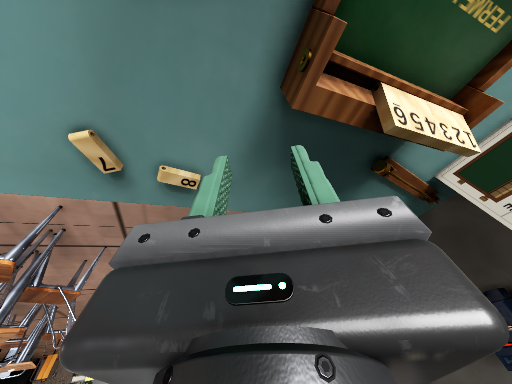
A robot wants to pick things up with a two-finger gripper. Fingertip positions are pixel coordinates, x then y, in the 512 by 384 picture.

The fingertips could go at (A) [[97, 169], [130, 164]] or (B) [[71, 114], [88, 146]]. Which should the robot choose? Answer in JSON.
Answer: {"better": "A", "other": "finger_hits_object"}

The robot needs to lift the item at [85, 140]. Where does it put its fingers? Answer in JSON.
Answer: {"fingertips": [[77, 150], [116, 147]]}

